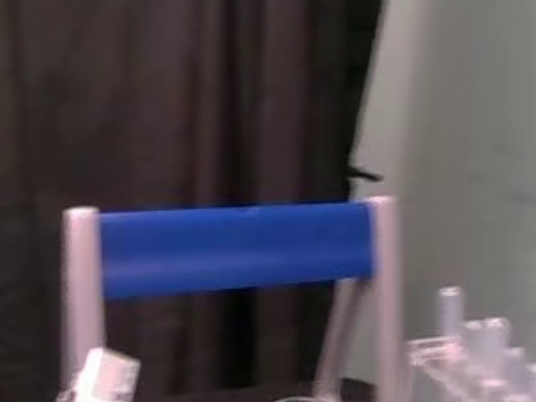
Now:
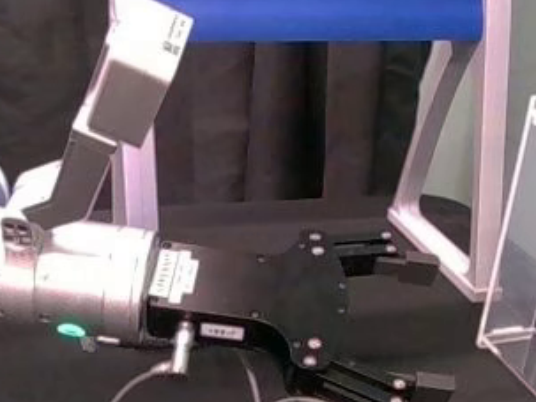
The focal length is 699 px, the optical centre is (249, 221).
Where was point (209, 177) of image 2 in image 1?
[151, 349]
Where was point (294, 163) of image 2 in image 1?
[229, 338]
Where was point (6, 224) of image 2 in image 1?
out of view
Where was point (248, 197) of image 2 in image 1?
[188, 368]
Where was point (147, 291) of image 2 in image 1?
out of view
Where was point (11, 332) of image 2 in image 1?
out of view
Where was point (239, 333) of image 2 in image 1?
out of view
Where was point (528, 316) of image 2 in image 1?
out of view
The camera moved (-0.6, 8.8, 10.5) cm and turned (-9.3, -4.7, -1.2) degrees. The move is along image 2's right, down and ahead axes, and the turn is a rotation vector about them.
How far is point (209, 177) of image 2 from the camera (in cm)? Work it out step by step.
Same point in image 1: (151, 349)
Lens distortion: small
With the camera's turn undone = (151, 349) rotated by (9.3, 4.7, 1.2) degrees = (209, 232)
Shift in y = 232 - 177 = 55 px
Pixels from centre = 232 - 221 = 11 px
Depth = (focal length * move down - pixels from centre * move ahead) / shift = (699 * 8.8 - 11 * 10.5) / 55 = (6151.2 - 115.5) / 55 = 6035.7 / 55 = 109.7 cm
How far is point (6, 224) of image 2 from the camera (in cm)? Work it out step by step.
Same point in image 1: out of view, so can't triangulate
Depth ≈ 31.1 cm
